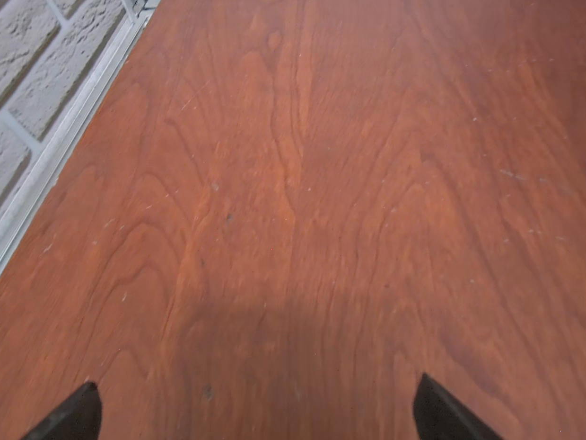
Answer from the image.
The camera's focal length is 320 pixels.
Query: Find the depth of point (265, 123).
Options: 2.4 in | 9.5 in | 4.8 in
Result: 9.5 in
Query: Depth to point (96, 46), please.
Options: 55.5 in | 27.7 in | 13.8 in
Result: 13.8 in
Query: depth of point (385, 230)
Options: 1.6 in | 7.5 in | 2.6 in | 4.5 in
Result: 7.5 in
